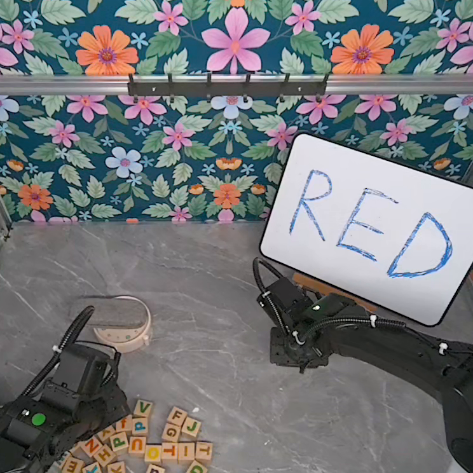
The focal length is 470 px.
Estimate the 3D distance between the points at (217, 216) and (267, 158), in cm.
21.9
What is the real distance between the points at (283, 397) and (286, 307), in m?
0.284
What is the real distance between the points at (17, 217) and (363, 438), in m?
0.999
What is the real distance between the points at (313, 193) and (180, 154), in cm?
33.1
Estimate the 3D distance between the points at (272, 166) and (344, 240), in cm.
26.7
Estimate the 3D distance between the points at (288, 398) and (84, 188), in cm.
70.5
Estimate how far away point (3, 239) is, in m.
1.256
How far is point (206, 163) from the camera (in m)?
1.125
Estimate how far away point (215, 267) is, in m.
1.141
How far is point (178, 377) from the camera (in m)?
0.960
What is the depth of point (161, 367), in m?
0.973
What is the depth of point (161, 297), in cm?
108.4
